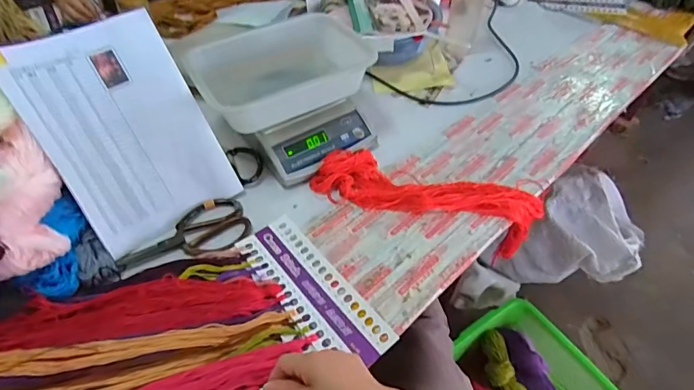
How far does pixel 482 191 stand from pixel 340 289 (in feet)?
0.880

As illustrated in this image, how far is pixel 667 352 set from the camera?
1.115 meters

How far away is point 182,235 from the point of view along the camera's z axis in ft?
1.944

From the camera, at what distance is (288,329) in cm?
50.0

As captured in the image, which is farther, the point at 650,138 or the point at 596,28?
the point at 650,138

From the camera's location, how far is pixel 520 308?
1.083 metres

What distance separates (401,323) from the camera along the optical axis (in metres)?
0.511

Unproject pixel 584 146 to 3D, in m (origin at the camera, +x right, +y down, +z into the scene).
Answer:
(0.421, -0.086, 0.725)

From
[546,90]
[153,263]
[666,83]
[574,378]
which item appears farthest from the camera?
[666,83]

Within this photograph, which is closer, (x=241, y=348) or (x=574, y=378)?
(x=241, y=348)

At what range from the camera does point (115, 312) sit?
1.609 feet

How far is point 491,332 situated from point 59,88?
1.024 meters

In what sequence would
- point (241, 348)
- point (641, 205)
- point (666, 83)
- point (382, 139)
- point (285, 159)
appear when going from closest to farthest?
1. point (241, 348)
2. point (285, 159)
3. point (382, 139)
4. point (641, 205)
5. point (666, 83)

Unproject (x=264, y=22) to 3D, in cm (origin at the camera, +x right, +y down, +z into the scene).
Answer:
(-18.5, -38.7, 91.3)

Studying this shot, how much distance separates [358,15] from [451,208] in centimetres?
47.4

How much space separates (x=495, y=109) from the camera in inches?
31.19

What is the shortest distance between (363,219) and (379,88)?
33.4cm

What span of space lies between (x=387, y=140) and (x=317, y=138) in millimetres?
132

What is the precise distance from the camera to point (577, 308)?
122.9cm

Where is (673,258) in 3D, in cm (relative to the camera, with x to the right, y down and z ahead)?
(104.4, 20.4, 130.7)

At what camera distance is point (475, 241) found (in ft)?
1.918

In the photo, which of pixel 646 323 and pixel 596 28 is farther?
pixel 646 323

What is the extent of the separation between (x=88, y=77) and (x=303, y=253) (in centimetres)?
38.2
